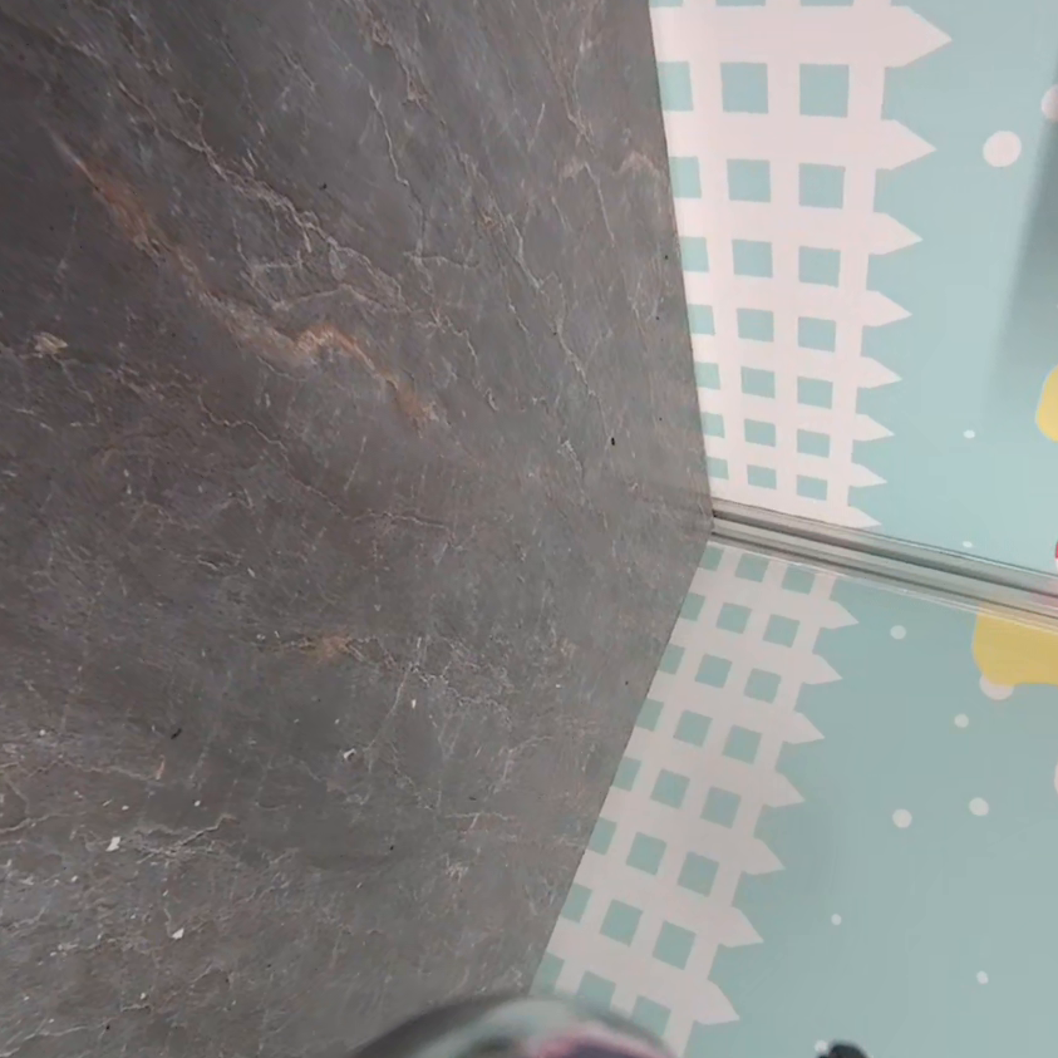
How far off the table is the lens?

220 mm

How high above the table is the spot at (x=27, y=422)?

0 mm

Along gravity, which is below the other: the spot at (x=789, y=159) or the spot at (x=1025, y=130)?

The spot at (x=789, y=159)

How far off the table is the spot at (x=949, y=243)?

173 mm

